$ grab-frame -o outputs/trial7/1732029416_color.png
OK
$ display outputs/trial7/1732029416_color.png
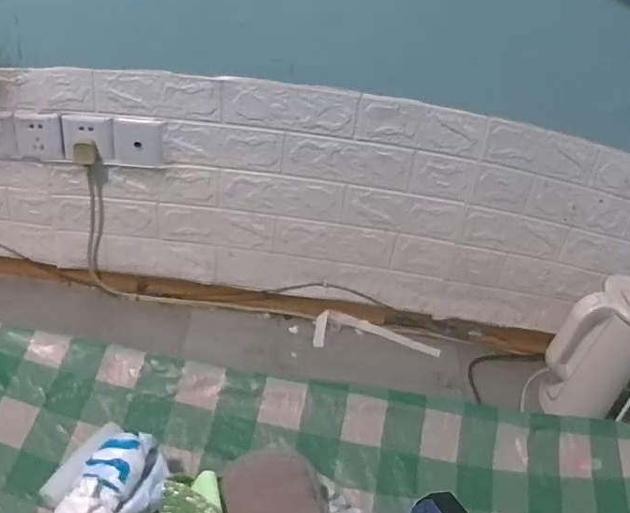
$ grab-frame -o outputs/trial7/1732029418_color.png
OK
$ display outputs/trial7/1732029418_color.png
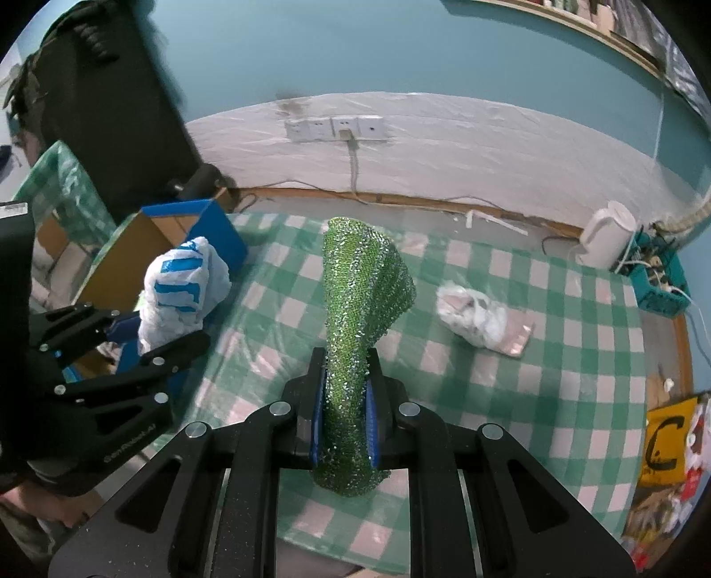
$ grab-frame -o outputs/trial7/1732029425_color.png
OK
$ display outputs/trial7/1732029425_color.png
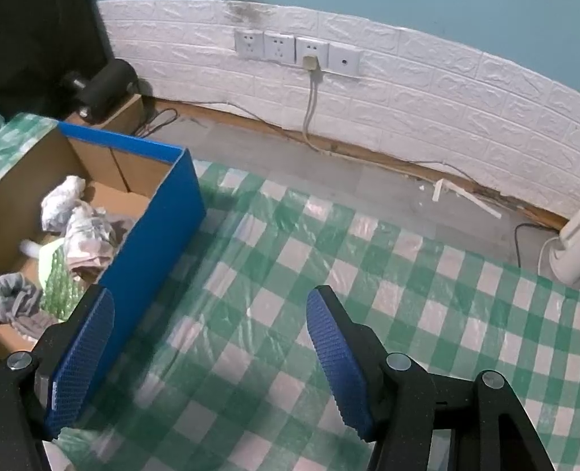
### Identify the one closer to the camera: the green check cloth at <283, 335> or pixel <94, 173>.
green check cloth at <283, 335>

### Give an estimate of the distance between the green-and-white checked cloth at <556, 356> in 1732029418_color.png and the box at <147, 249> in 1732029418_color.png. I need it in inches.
26.5

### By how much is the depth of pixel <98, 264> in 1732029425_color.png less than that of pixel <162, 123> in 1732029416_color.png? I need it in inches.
22.0

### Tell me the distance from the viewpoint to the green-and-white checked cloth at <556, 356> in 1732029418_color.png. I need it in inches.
9.8

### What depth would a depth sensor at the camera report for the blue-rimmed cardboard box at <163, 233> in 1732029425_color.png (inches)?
13.3

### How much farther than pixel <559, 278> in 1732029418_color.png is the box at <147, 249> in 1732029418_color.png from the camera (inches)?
5.5

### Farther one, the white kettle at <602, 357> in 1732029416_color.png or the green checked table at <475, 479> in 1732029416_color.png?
white kettle

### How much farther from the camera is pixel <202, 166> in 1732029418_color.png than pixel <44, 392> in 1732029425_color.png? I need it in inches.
35.7

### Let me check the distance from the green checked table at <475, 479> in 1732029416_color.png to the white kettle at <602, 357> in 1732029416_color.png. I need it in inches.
22.3

